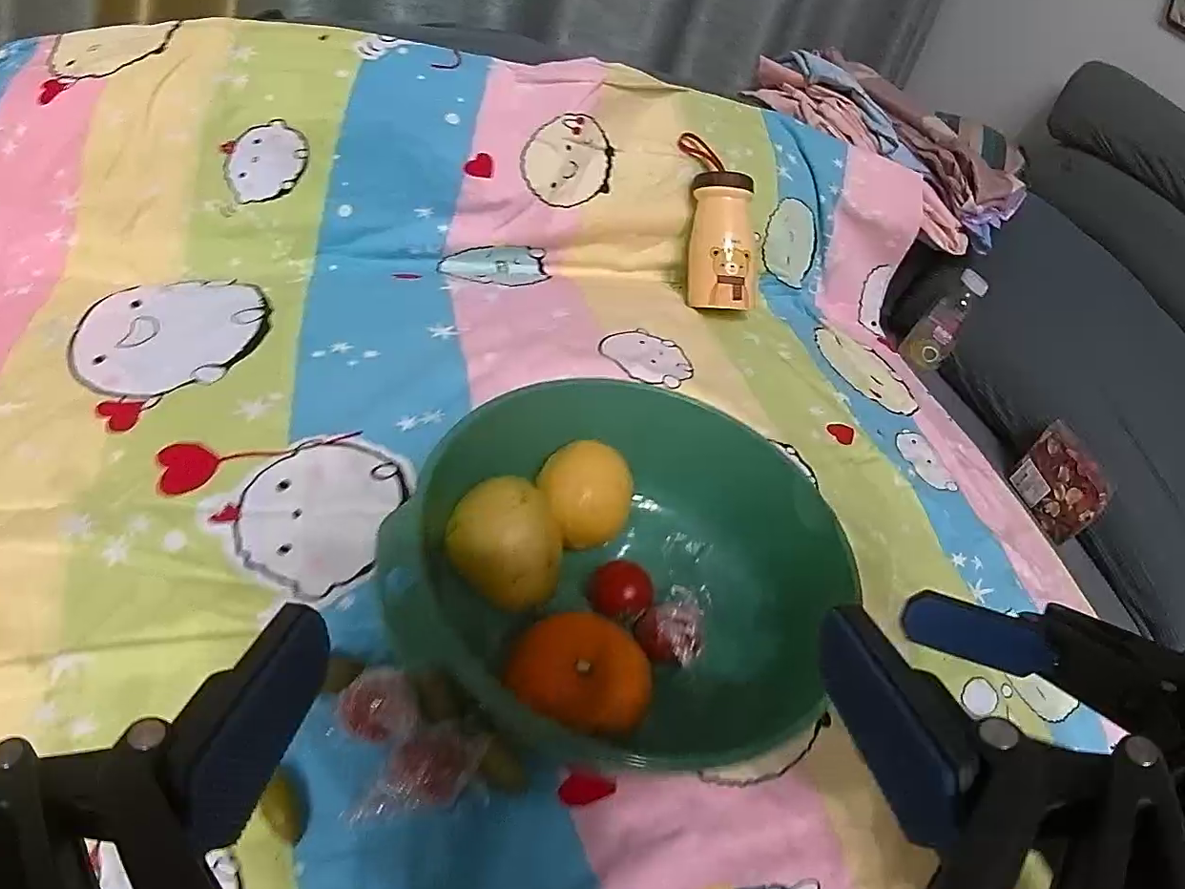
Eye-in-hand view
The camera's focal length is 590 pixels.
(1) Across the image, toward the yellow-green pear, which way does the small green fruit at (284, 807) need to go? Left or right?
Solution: right
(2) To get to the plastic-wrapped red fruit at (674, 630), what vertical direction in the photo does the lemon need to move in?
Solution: down
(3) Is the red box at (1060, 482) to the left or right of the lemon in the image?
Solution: right
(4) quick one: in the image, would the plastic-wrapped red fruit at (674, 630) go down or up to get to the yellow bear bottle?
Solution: up
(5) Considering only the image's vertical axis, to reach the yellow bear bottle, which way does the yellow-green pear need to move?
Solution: up
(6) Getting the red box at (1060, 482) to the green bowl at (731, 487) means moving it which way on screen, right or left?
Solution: left
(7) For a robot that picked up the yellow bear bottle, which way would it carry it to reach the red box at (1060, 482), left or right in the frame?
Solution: right
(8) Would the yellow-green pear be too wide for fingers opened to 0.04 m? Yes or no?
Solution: yes
